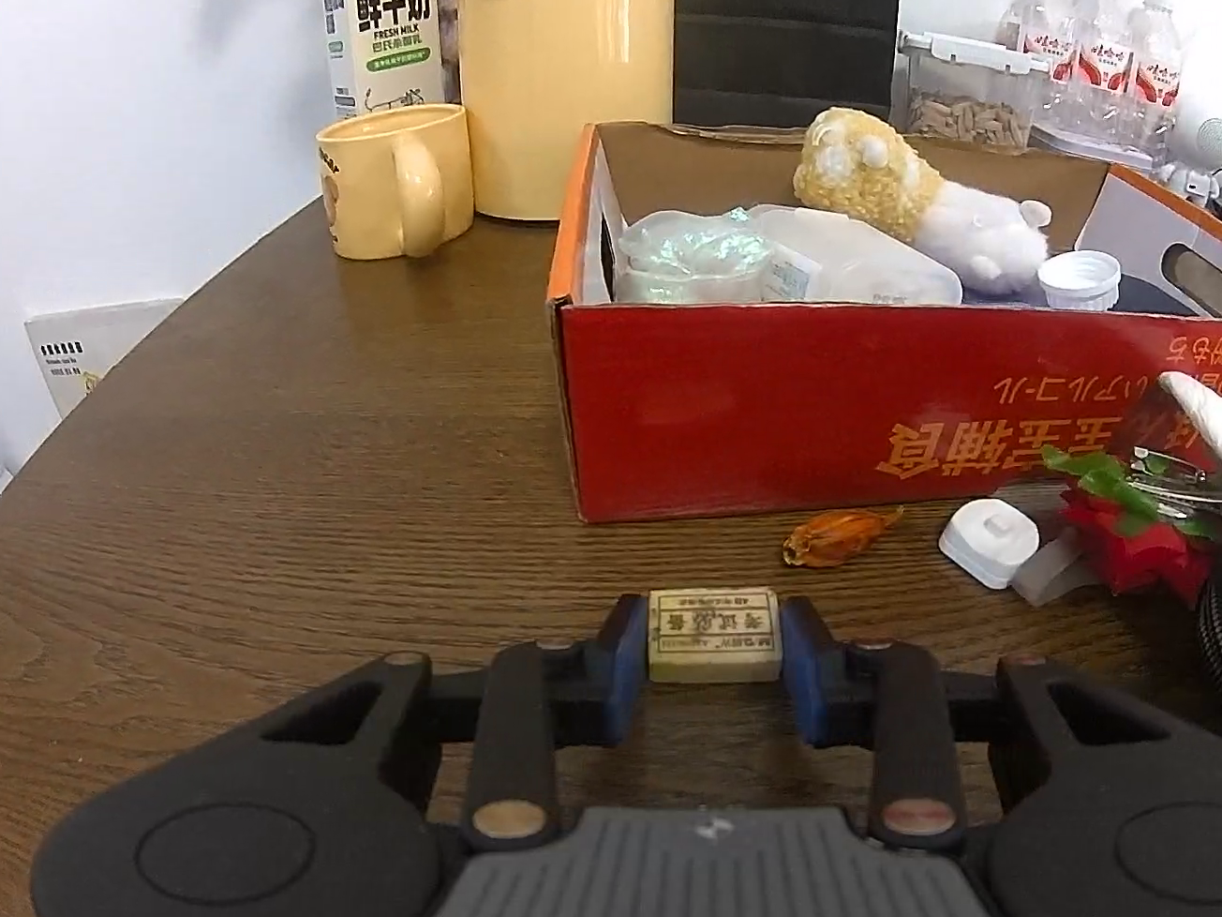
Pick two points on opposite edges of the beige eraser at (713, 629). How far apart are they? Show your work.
Actual size ~ 2.1 cm
Endpoints: (713, 588), (715, 685)
Apparent size = sqrt((715 - 713)**2 + (685 - 588)**2) = 97 px
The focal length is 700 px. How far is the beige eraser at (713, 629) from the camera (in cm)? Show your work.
Depth = focal length * actual size / apparent size = 700 * 2.1 / 97 = 15.2 cm
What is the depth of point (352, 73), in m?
0.400
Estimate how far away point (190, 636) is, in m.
0.156
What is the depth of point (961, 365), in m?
0.178
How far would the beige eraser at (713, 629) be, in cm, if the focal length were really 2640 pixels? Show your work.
Depth = focal length * actual size / apparent size = 2640 * 2.1 / 97 = 57.2 cm
